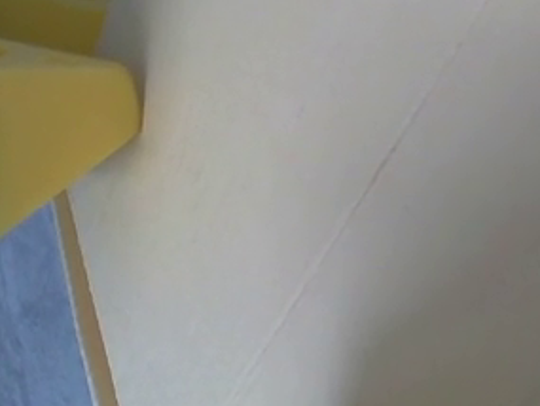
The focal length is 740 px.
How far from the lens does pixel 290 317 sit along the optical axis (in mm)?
112

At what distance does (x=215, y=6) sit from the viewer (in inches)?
5.30

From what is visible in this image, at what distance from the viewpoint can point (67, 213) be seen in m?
0.21

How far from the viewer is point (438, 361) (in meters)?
0.08

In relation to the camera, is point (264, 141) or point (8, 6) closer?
point (264, 141)

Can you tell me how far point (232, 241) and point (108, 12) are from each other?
8.2 cm

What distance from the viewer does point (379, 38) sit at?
95 mm

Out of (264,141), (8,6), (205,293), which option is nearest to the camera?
(264,141)

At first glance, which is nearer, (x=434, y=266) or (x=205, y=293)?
(x=434, y=266)

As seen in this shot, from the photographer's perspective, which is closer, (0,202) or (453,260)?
(453,260)

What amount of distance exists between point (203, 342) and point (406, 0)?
0.254ft

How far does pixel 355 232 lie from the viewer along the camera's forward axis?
0.10 meters

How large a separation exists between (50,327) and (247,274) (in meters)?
0.28

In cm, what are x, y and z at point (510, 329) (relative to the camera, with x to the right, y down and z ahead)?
(2.4, 1.3, 7.3)

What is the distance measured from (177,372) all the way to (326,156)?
7.0 cm

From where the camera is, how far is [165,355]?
0.518 ft

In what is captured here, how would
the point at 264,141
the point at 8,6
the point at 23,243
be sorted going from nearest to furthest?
the point at 264,141
the point at 8,6
the point at 23,243

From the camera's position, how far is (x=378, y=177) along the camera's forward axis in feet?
0.30

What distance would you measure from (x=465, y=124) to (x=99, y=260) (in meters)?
0.13

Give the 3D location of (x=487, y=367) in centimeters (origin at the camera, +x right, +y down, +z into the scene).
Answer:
(2.3, 1.7, 7.6)

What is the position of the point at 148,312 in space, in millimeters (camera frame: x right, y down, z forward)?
(-25, 23, 165)

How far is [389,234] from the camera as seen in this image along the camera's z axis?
0.09m
